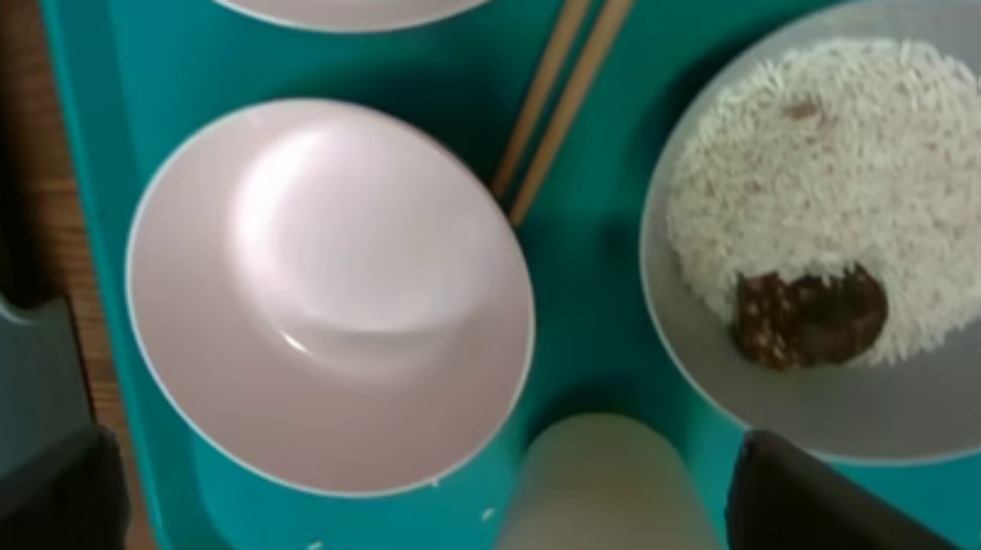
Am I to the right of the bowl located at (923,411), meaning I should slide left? No
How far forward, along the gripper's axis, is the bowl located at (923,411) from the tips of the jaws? 3.6 inches in the pointing direction.
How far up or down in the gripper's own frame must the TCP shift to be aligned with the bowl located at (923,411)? Move 2.8 inches down.
